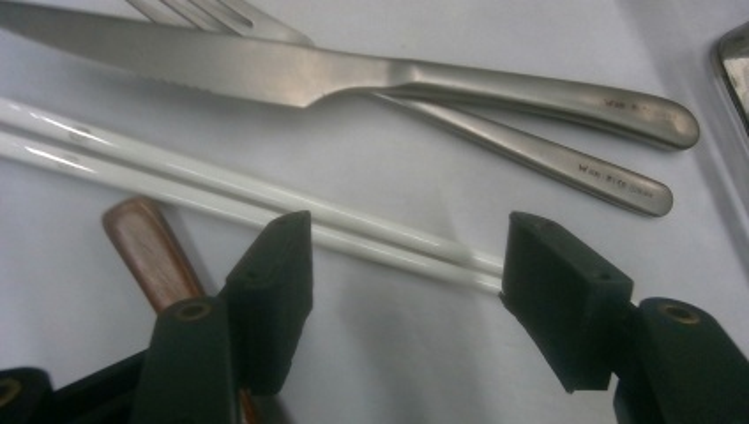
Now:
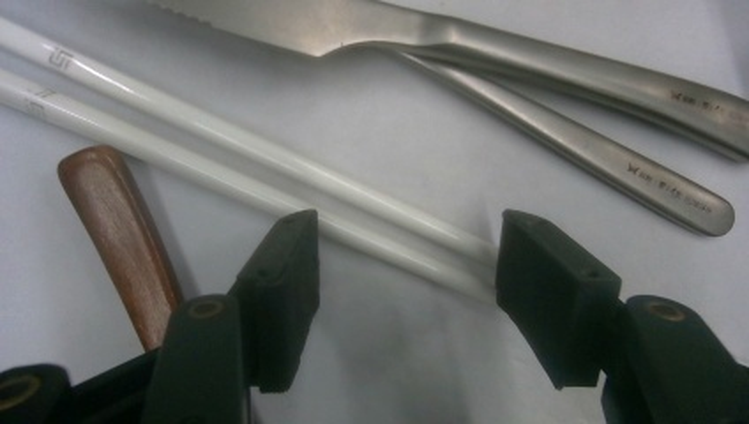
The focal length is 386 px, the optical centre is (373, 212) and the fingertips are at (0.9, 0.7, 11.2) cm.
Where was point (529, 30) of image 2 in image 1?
[480, 61]
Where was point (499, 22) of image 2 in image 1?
[452, 59]
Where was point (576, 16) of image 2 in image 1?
[517, 45]
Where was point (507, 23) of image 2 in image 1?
[461, 57]
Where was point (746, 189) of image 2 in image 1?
[679, 173]
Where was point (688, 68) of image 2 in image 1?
[616, 77]
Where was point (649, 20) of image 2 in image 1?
[578, 41]
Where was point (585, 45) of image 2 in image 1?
[527, 69]
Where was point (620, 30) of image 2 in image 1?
[556, 52]
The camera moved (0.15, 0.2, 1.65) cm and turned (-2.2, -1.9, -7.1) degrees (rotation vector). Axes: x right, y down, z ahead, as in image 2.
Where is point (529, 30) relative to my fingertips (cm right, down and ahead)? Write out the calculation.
Same point in image 1: (480, 61)
Lens distortion: small
Corrected for the turn = (480, 61) rotated by (2.2, 1.9, 7.1) degrees = (515, 58)
Parallax in y = 58 - 30 = 28 px
Pixels from centre = 58 - 212 = -154 px
Depth = (focal length * move down - pixels from centre * move ahead) / parallax = (386 * 0.2 - (-154) * 1.65) / 28 = (77.2 - (-254.1)) / 28 = 331.3 / 28 = 11.8 cm
Right of the camera = (x - centre x) * depth / focal length = (529 - 373) * 11.8 / 386 = 4.8 cm
Down from the camera = (y - centre y) * depth / focal length = (30 - 212) * 11.8 / 386 = -5.6 cm
From the fingertips = (right, down, depth) - fingertips = (4.8, -5.6, 11.8) - (0.9, 0.7, 11.2) = (3.9, -6.3, 0.6) cm
If I closed now, would that point be between the fingertips? no
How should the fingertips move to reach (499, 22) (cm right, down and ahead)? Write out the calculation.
Same point in image 1: (452, 59)
Lens distortion: small, but there's too little parallax to triangulate reliably
Depth by eye: about 11.7 cm
Right of the camera = (x - centre x) * depth / focal length = (499 - 373) * 11.7 / 386 = 3.8 cm
Down from the camera = (y - centre y) * depth / focal length = (22 - 212) * 11.7 / 386 = -5.8 cm
From the fingertips = (right, down, depth) - fingertips = (3.8, -5.8, 11.7) - (0.9, 0.7, 11.2) = (2.9, -6.5, 0.5) cm
If I closed now, would that point be between the fingertips? no
